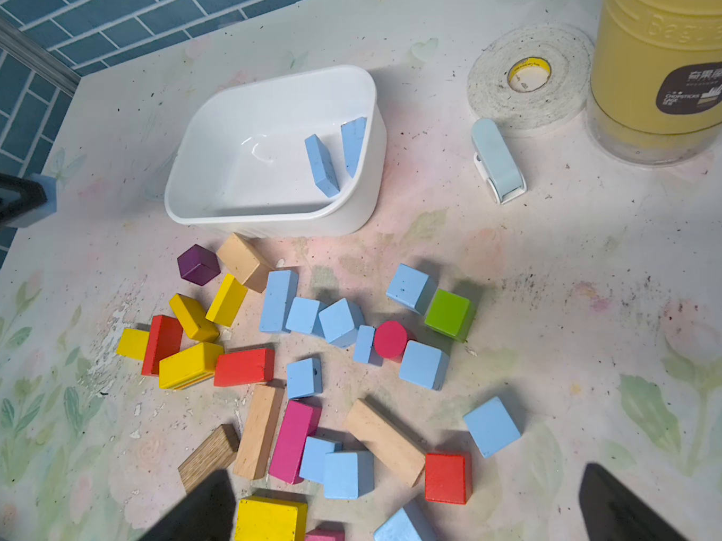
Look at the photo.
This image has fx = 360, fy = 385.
Query: Is the white tub at (242, 184) leftward or rightward of the gripper?
1. left
2. right
Result: 1.
Query: from the fingertips, is the bare-wood block at (214, 456) under 0.41 m away
1. No
2. Yes
Result: 2.
Query: What depth does the camera see the white tub at (242, 184) at?
1. 0.463 m
2. 0.280 m
3. 0.170 m
Result: 1.
Query: Which way to the blue cube at (493, 429) from the tool tip, left or right?
1. right
2. left
Result: 1.
Query: How far forward is the blue cube at (493, 429), measured from the fingertips along where the gripper points?
1. 0.243 m
2. 0.494 m
3. 0.059 m
4. 0.119 m
Result: 4.
